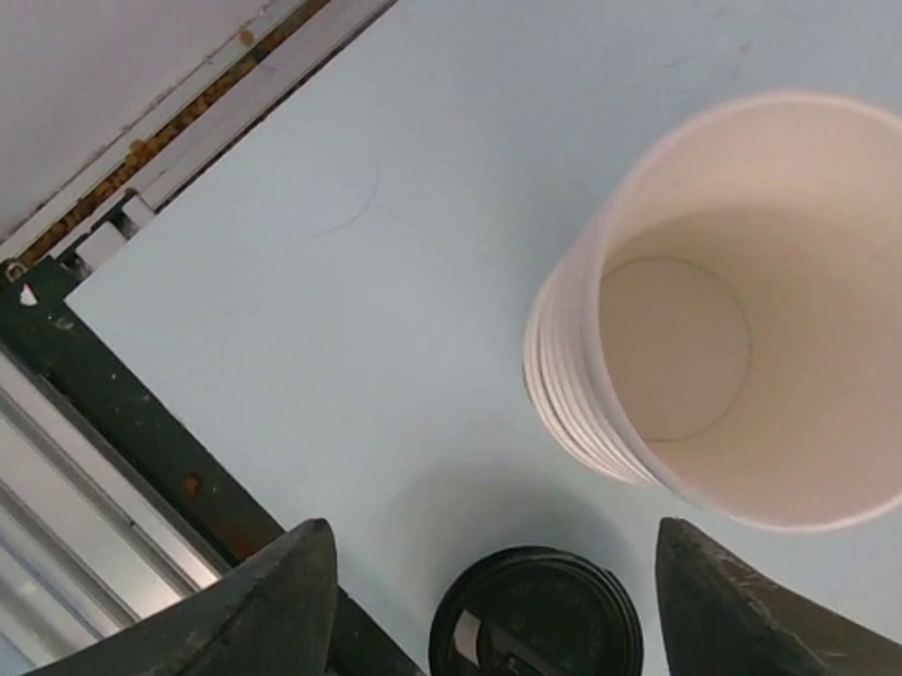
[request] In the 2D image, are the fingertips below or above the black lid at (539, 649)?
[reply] Above.
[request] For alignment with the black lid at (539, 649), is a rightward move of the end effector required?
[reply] Yes.
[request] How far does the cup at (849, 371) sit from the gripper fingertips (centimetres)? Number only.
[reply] 11
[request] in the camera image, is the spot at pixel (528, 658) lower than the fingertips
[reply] Yes.
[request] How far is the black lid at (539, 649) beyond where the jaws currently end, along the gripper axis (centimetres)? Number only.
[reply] 8
